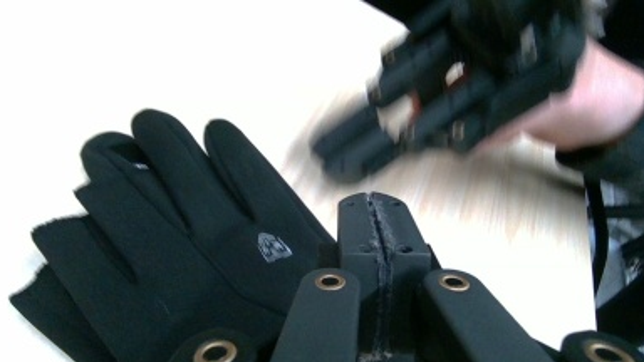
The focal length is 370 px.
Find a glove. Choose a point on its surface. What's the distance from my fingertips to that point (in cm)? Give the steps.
Where the fingertips would meet: pixel (368, 225), depth ~ 11.4 cm
Glove: pixel (185, 260), depth ~ 16.7 cm
Forward = object depth - fingertip depth = 16.7 - 11.4 = 5.3 cm
Right of the fingertips ~ -8.0 cm
Down from the fingertips ~ 2.0 cm
Straight-line distance = sqrt(forward**2 + right**2 + down**2) = sqrt(5.3**2 + (-8.0)**2 + 2.0**2) = 9.8 cm
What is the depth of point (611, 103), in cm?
22.1
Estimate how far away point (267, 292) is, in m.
0.171
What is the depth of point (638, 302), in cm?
37.9
